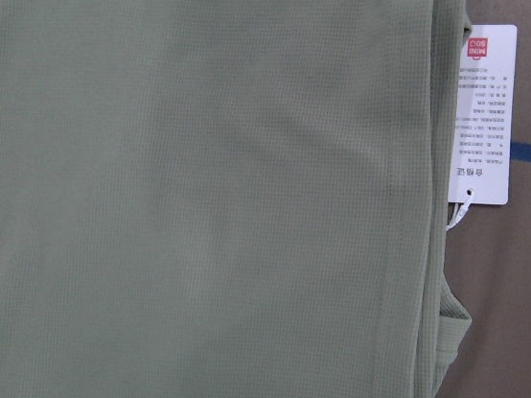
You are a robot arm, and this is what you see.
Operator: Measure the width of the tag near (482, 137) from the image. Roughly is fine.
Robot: 3 centimetres or so.
